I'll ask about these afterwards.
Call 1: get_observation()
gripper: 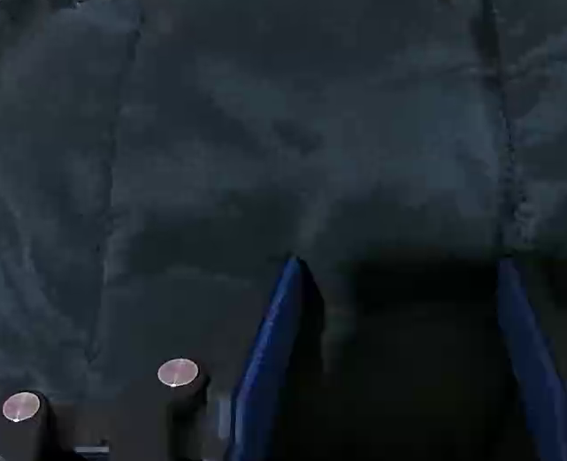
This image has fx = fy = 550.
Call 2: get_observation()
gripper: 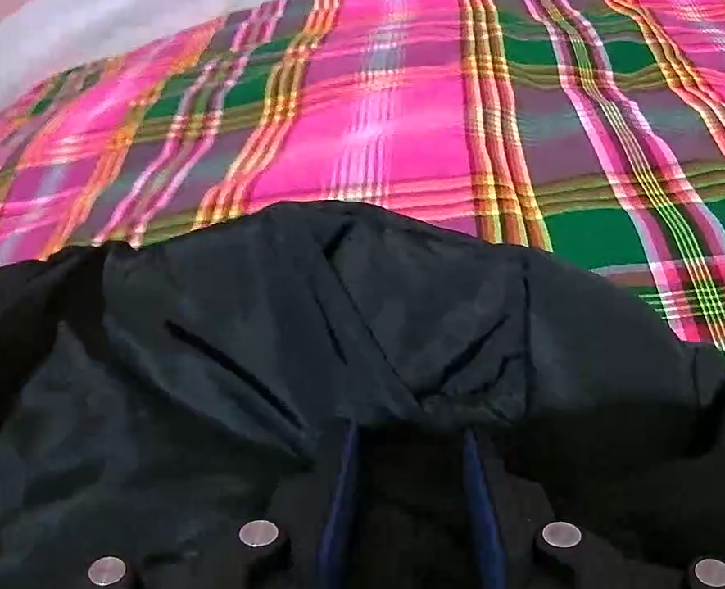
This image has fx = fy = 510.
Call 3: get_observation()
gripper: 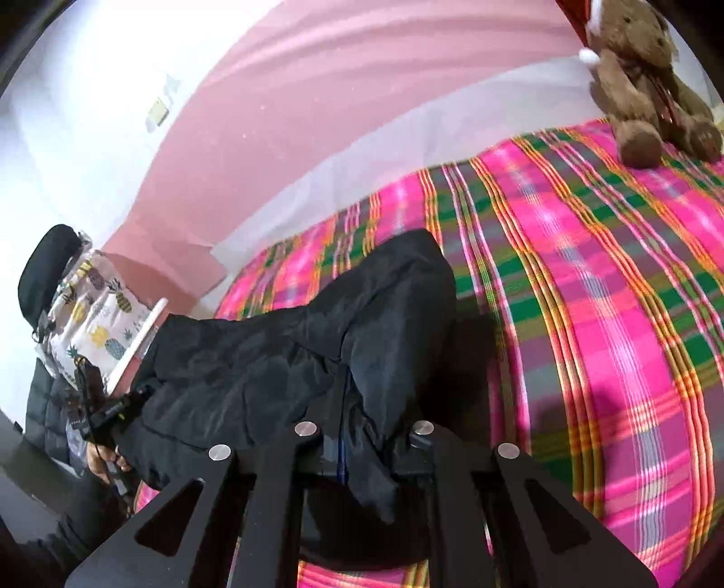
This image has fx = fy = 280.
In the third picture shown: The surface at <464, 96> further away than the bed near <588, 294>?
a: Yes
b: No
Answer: a: Yes
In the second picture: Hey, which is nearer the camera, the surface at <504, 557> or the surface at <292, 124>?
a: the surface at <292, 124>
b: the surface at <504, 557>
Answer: b: the surface at <504, 557>
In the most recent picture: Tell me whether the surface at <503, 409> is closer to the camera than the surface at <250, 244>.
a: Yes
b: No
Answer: a: Yes
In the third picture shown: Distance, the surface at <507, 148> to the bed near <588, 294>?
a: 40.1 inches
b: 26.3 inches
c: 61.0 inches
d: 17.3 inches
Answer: d: 17.3 inches
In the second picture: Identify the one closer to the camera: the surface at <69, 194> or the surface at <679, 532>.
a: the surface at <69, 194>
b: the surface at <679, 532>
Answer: b: the surface at <679, 532>
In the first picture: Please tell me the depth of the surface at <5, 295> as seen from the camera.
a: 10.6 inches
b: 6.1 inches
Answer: b: 6.1 inches
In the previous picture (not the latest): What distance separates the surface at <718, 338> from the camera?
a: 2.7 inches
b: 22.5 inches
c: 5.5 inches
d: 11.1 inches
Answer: c: 5.5 inches
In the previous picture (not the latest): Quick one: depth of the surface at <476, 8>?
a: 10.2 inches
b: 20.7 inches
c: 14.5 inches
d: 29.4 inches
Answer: c: 14.5 inches
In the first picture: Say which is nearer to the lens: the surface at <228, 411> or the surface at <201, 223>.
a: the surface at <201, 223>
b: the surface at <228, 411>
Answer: b: the surface at <228, 411>
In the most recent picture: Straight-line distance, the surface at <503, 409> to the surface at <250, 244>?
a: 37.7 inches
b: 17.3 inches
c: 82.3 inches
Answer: a: 37.7 inches
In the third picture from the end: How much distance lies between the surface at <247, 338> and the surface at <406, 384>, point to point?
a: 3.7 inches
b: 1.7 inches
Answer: b: 1.7 inches
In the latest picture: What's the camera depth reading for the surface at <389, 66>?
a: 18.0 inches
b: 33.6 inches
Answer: a: 18.0 inches
